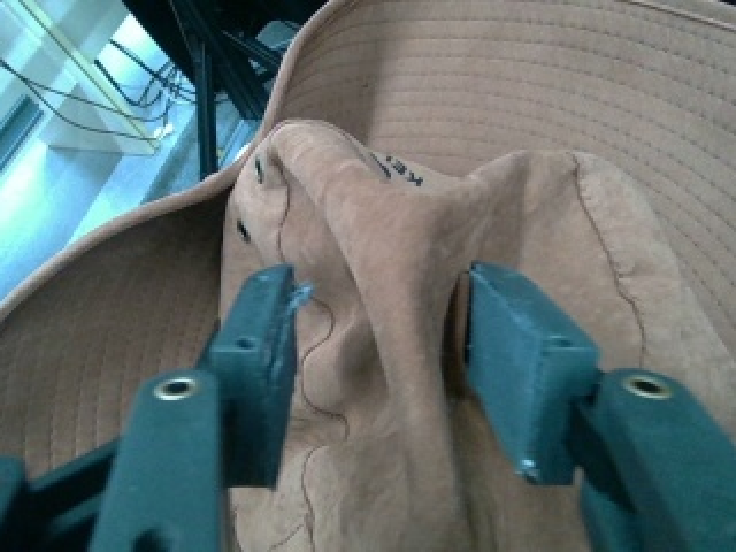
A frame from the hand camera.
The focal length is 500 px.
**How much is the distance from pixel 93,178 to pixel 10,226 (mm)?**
Best guess: 335 mm.

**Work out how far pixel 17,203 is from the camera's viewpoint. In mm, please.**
1662 mm, roughly.

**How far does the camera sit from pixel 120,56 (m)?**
The depth is 1.459 m.

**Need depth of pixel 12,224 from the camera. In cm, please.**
Roughly 161.9 cm.

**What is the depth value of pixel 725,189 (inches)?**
The camera is 8.2 in from pixel 725,189.

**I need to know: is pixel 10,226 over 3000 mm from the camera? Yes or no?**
No

